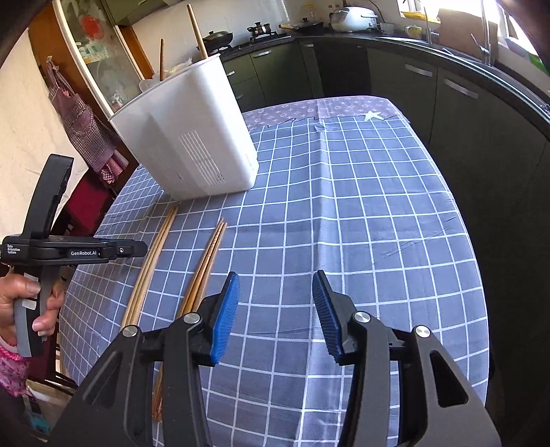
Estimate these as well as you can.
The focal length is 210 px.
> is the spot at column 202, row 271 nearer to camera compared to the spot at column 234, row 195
Yes
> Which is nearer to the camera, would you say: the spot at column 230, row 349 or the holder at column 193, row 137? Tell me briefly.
Looks like the spot at column 230, row 349.
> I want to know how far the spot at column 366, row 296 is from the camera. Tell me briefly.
It's 14.6 cm away.
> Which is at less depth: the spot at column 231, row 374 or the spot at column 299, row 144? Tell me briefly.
The spot at column 231, row 374 is nearer the lens.
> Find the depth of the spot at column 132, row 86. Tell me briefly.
It's roughly 108.1 cm from the lens.
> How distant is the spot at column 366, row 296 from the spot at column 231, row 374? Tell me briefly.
About 12.3 cm, straight-line.
